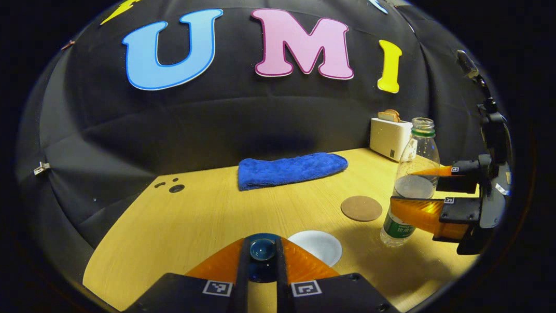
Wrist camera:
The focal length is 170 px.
Say which is nearer to the lens: the round brown cork coaster at (362, 208) or the surface at (337, 230).
the surface at (337, 230)
Which is nearer to the camera, would you say: the folded blue towel at (290, 169) or the small white open teacup at (316, 246)?
the small white open teacup
Estimate the camera's range to the pale wooden tabletop at (186, 223).
29.2 cm
Quick one: depth of the surface at (266, 280)?
9.5 cm
Which is the more distant of the surface at (171, 147) and the round blue glazed teacup lid at (261, 247)?
the surface at (171, 147)
Find the depth of the surface at (166, 198).
39.7 cm
